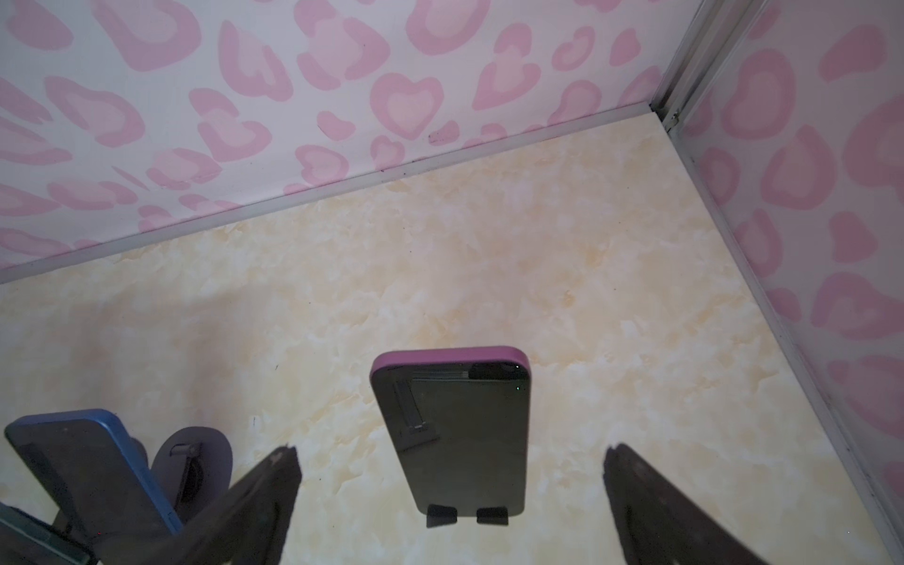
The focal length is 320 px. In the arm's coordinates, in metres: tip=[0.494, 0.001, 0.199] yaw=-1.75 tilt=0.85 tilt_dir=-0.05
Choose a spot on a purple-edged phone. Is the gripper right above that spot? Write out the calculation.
Purple-edged phone: at (459, 391)
Where the gripper would land: (466, 443)
Error right in the image ≈ 0.000 m
Error up in the image ≈ 0.022 m
Image right, in the arm's axes = (cos(yaw), sin(yaw)) = (cos(-1.75), sin(-1.75)) = (-0.178, -0.984)
Image up, in the arm's axes = (-sin(yaw), cos(yaw)) = (0.984, -0.178)
Move = error right × image right + error up × image up = 0.000 × (-0.178, -0.984) + 0.022 × (0.984, -0.178) = (0.022, -0.004) m
Goal = tip + move = (0.494, 0.001) + (0.022, -0.004) = (0.516, -0.003) m
Length of the move = √(0.022² + (-0.004)²) = 0.022 m
Lined up (within 0.02 m)? 0.022 ≥ 0.02, so no
